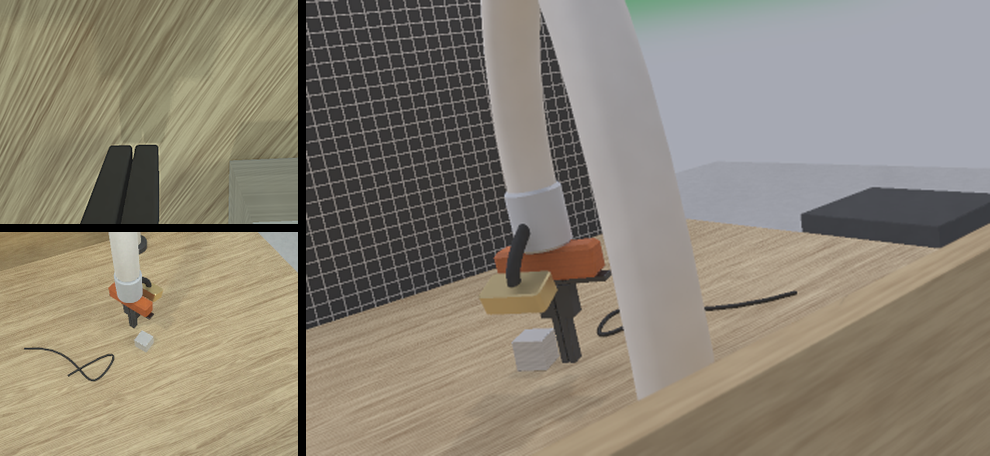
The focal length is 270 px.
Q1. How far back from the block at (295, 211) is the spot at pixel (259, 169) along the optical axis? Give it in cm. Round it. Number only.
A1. 2

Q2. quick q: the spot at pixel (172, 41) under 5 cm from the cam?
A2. nope

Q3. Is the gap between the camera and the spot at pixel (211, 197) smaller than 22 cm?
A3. yep

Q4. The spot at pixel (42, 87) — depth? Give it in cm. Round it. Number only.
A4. 11

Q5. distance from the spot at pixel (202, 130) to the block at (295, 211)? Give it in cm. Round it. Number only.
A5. 4

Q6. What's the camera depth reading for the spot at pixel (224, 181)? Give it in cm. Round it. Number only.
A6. 12

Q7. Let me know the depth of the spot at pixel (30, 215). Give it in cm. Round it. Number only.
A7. 13

